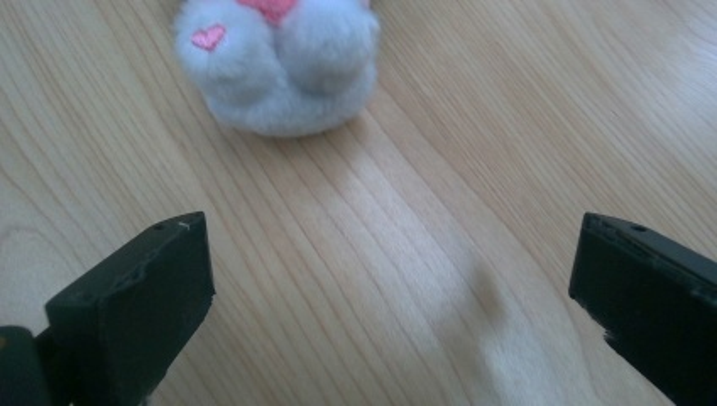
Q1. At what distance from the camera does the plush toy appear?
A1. around 0.096 metres

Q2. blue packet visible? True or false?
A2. false

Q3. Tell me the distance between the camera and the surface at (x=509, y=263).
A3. around 0.125 metres

